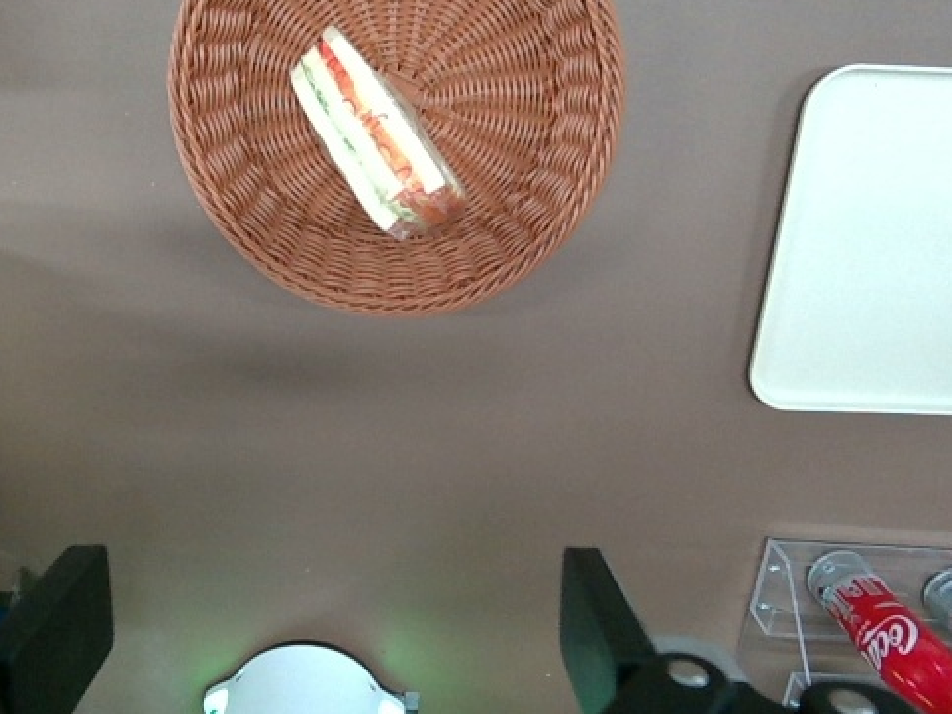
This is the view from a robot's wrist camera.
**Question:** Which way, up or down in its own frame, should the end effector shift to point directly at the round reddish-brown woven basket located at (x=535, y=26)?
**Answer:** For pointing at the round reddish-brown woven basket located at (x=535, y=26), the required vertical shift in the tool frame is up.

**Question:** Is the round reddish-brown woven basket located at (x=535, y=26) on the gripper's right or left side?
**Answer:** To reach the round reddish-brown woven basket, the hand has to go right.

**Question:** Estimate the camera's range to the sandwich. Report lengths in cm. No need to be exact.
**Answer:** The sandwich lies at roughly 46 cm from the camera.

